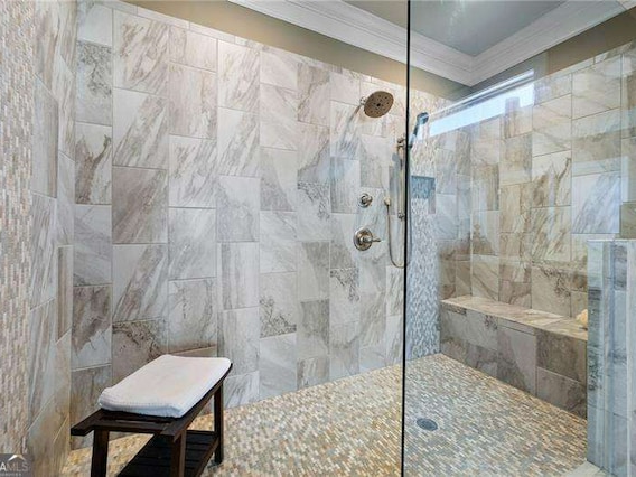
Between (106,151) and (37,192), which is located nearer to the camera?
(37,192)

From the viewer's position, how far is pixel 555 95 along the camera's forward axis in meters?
1.82

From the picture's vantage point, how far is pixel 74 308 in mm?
1347

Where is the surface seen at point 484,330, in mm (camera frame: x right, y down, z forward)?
(1050, 585, 1856)

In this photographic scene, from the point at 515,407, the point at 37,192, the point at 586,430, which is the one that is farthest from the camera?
the point at 515,407

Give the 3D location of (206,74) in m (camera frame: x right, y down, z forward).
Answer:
(-0.61, -0.90, 1.61)

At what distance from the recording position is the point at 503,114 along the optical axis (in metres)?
1.95

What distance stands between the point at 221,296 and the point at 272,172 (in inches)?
31.0

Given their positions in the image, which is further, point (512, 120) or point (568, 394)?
point (512, 120)

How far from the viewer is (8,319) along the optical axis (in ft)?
2.60

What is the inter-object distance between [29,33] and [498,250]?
2455 millimetres

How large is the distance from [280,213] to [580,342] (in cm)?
176

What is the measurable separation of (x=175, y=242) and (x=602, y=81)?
257 centimetres

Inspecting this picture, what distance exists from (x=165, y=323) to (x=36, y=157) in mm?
909

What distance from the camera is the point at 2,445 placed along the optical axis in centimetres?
75

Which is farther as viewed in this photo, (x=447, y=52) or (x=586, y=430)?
(x=447, y=52)

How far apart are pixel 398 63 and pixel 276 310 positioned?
2015mm

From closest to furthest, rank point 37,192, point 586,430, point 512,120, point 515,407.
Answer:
point 37,192, point 586,430, point 515,407, point 512,120

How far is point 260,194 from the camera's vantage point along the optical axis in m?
1.76

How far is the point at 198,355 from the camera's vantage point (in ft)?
5.22

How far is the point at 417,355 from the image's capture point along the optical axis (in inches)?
65.8

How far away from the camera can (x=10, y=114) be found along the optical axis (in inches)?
31.3

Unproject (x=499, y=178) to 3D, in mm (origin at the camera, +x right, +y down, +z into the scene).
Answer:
(1204, -396, 1945)
